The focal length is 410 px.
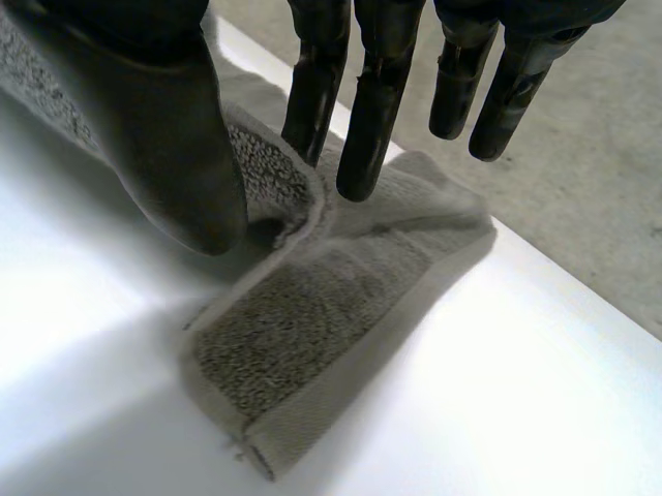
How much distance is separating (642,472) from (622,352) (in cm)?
16.5

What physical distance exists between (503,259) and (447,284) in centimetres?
14.0

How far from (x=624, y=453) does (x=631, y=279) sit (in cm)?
28.0

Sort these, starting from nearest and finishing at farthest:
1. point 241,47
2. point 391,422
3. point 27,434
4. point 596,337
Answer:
point 27,434, point 391,422, point 596,337, point 241,47

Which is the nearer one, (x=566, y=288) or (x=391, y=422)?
(x=391, y=422)

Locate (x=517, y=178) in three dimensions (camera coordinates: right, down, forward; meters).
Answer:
(0.272, -0.095, 0.581)

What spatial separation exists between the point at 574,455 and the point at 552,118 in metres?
0.42

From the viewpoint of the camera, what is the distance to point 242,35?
0.76 m

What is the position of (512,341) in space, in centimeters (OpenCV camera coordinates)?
(17.7, 9.3, 38.8)

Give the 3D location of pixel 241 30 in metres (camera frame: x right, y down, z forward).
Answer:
(-0.165, -0.412, 0.778)

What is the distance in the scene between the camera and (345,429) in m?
0.26

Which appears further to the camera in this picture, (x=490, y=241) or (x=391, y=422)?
(x=490, y=241)

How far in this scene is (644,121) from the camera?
494mm

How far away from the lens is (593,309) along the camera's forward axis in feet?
1.67

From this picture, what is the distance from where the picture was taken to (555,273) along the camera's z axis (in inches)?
21.22

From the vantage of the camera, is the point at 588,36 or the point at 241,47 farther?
the point at 241,47

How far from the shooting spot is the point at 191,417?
8.80 inches

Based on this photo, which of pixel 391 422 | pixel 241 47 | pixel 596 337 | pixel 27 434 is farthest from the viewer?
pixel 241 47

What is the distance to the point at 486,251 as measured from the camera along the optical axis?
19.41 inches

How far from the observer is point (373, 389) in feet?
0.93

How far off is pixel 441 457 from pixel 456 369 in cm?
8.0

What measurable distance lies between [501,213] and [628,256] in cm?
16.7

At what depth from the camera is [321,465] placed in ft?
0.77
